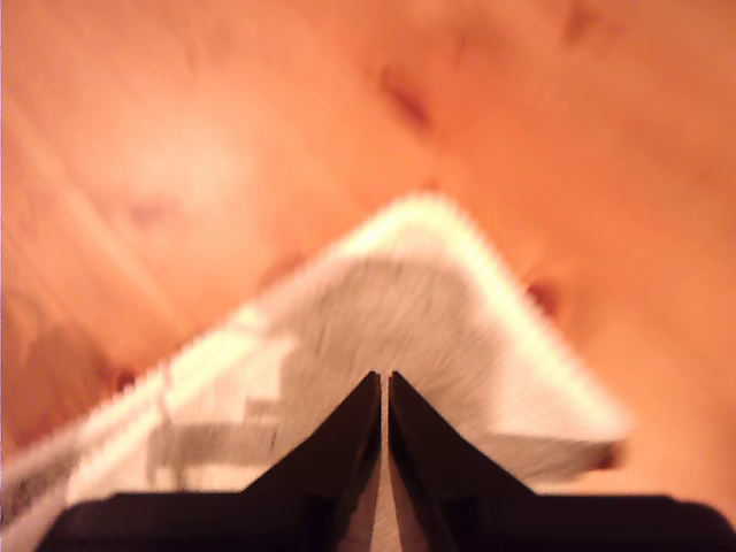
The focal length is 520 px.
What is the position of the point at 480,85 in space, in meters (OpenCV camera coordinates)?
(0.050, -0.091, 0.250)

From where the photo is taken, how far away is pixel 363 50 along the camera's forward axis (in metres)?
0.265

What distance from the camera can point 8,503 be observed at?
23.2 cm

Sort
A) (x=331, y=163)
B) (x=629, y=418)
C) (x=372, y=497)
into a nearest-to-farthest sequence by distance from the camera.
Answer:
(x=372, y=497), (x=629, y=418), (x=331, y=163)

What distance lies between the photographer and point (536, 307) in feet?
0.729

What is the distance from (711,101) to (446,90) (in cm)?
11.6

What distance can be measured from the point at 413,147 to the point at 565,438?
0.471 feet

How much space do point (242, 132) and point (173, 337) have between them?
106 mm

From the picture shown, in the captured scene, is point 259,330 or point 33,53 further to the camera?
point 33,53

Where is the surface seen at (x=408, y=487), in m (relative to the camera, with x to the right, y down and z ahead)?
(0.006, 0.038, 0.095)

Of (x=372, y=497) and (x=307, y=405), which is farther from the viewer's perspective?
(x=307, y=405)

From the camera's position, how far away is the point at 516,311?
8.78 inches

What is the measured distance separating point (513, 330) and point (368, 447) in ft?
0.442

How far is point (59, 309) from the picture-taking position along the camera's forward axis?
25.4 centimetres

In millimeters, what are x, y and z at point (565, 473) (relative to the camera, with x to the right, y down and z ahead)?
(74, 77, 205)

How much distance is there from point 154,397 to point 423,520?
0.186 metres

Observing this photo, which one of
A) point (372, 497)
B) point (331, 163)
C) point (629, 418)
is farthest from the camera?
point (331, 163)

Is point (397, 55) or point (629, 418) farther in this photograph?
point (397, 55)

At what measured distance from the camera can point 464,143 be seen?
24.5 cm

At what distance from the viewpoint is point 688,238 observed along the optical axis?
219 mm

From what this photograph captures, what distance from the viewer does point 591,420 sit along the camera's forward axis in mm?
209

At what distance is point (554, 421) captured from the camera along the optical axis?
210 millimetres

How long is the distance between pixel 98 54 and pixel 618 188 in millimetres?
278
